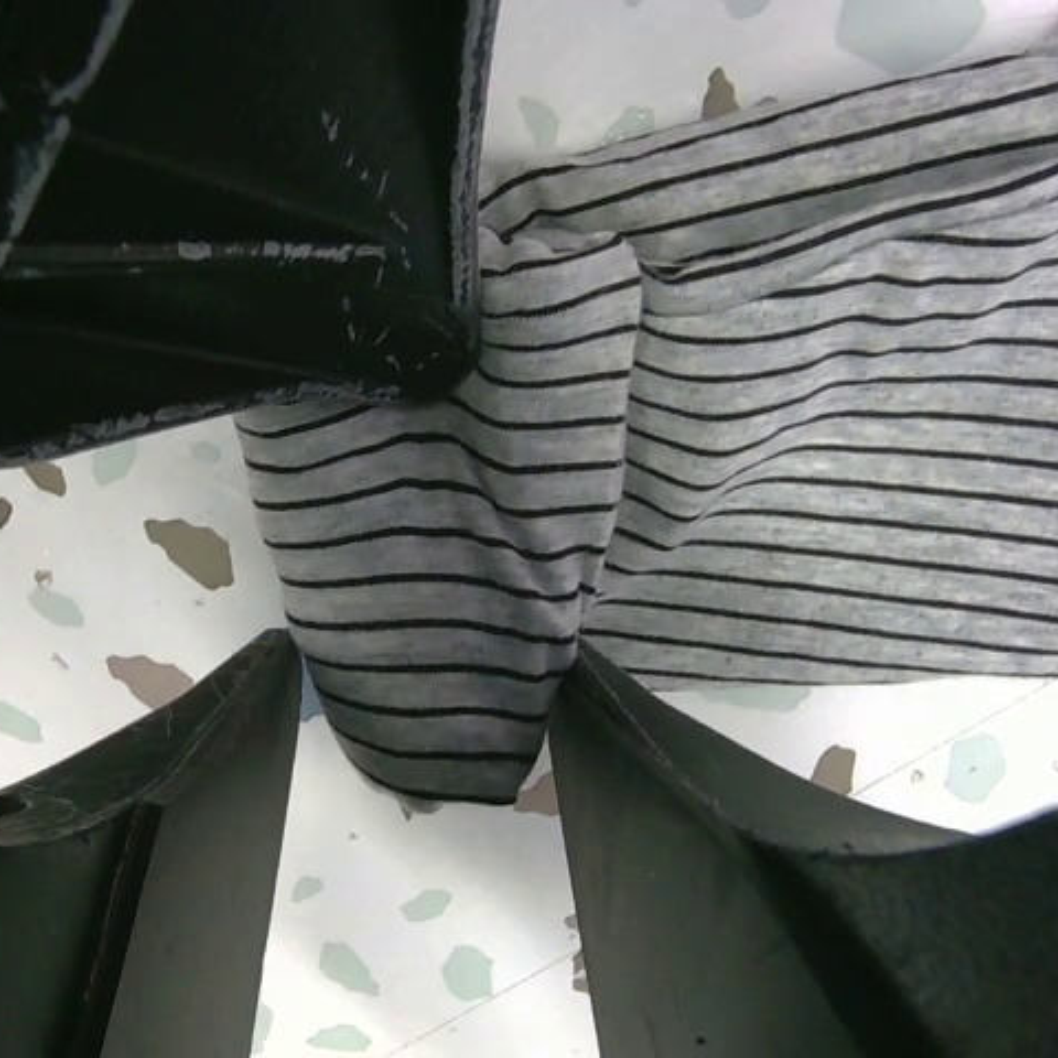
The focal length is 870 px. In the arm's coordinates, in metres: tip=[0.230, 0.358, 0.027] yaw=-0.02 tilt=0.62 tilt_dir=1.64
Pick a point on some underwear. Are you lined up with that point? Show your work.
Underwear: at (430, 596)
Where the gripper would land, going straight down: (417, 647)
Gap right in the picture ≈ 0.004 m
Gap up in the picture ≈ 0.016 m
Picture right, in the arm's axes = (cos(yaw), sin(yaw)) = (cos(-0.02), sin(-0.02)) = (1.000, -0.020)
Picture up, in the arm's axes = (-sin(yaw), cos(yaw)) = (0.020, 1.000)
Move = gap right × picture right + gap up × picture up = 0.004 × (1.000, -0.020) + 0.016 × (0.020, 1.000) = (0.004, 0.016) m
Goal = tip + move = (0.230, 0.358) + (0.004, 0.016) = (0.234, 0.374) m
Distance to move = √(0.004² + 0.016²) = 0.016 m
Lined up (within 0.02 m)? 0.016 < 0.02, so yes
